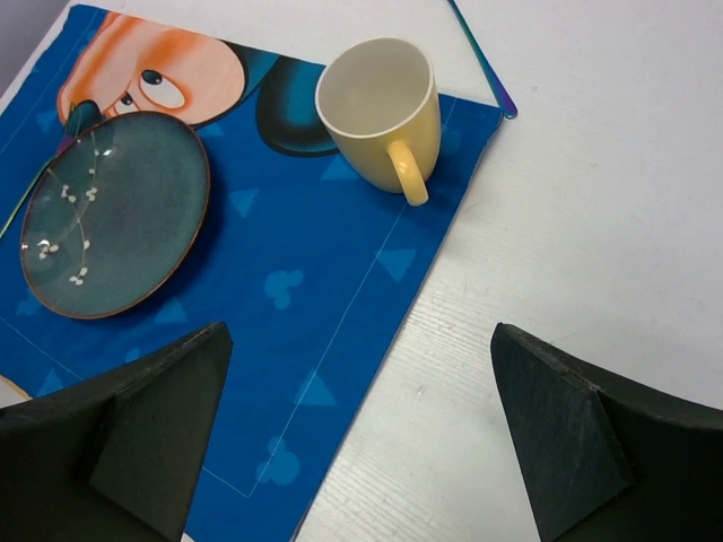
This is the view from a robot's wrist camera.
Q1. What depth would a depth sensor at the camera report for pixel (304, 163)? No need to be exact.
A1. 40 centimeters

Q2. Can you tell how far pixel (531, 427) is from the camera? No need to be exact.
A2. 11 centimeters

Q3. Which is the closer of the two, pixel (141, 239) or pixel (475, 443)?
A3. pixel (475, 443)

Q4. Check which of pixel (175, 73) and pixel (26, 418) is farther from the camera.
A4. pixel (175, 73)

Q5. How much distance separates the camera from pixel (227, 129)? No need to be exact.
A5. 44 centimeters

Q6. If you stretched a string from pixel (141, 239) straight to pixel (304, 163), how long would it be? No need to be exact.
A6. 17 centimeters

